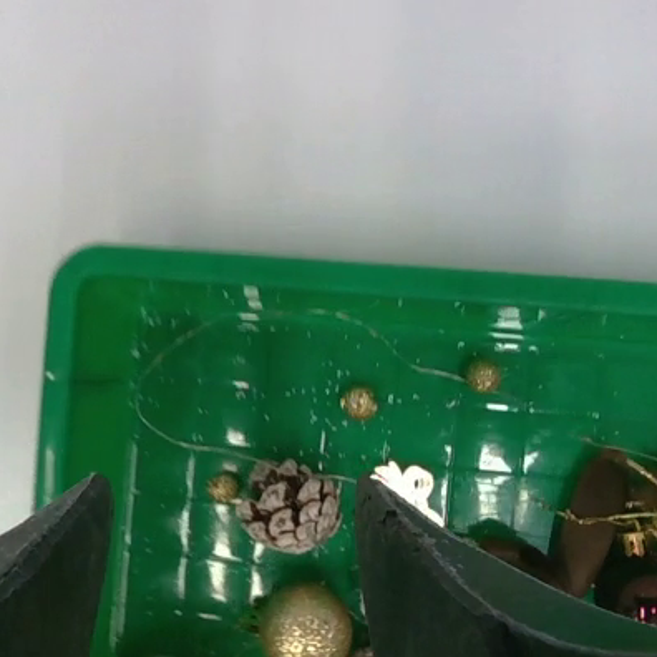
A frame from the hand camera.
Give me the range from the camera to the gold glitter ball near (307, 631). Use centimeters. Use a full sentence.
The gold glitter ball near (307, 631) is at a depth of 25.1 centimeters.

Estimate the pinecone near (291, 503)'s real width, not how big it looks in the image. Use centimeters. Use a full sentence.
Side to side, the width of the pinecone near (291, 503) is about 3.6 centimeters.

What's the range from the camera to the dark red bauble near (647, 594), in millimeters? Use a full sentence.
The dark red bauble near (647, 594) appears at a camera distance of 240 millimeters.

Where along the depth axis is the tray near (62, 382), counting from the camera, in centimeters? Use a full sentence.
From where the picture was taken, the tray near (62, 382) is about 23.6 centimeters away.

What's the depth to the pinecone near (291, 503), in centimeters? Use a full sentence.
The camera sees the pinecone near (291, 503) at a depth of 25.1 centimeters.

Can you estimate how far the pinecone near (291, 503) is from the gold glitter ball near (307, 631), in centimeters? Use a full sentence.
Between the gold glitter ball near (307, 631) and the pinecone near (291, 503), the distance is 5.0 centimeters.

